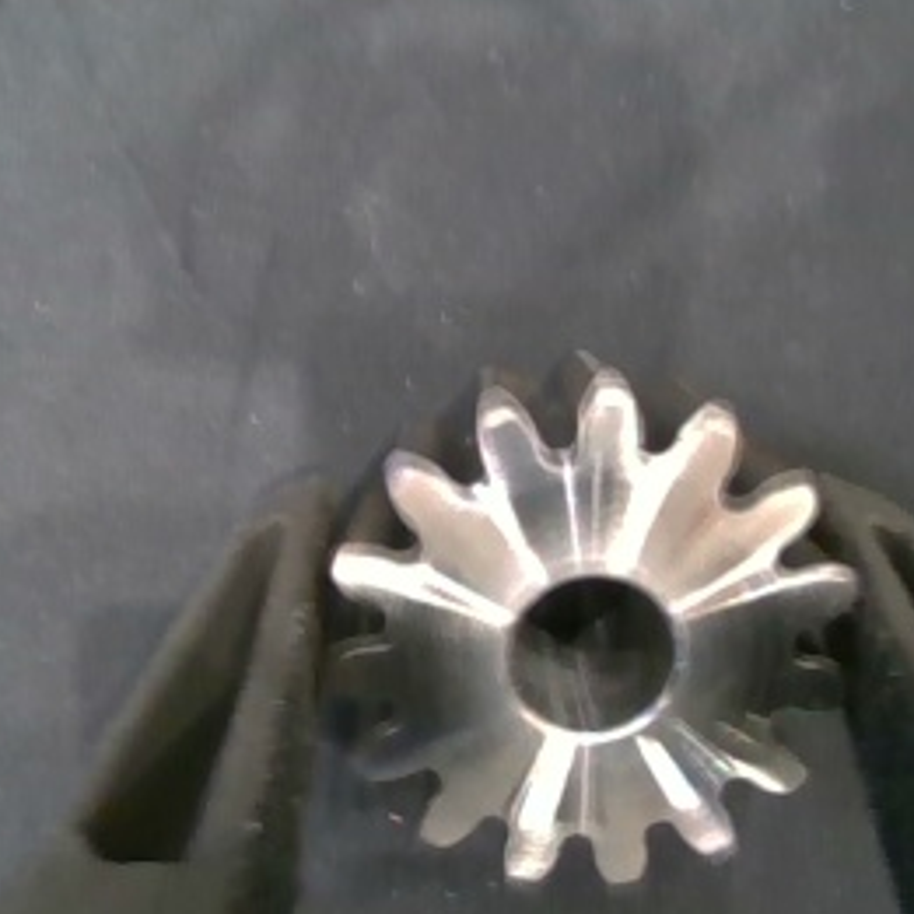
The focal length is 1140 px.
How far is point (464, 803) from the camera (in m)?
0.110
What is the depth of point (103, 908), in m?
0.072
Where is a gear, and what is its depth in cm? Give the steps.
Pixel: (583, 653)
Endpoints: (509, 878), (640, 417)
Size in pixels = sqrt((640 - 509)**2 + (878 - 417)**2) = 479 px
Actual size ~ 4.6 cm
Depth = focal length * actual size / size in pixels = 1140 * 4.6 / 479 = 10.9 cm
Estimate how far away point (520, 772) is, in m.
0.107
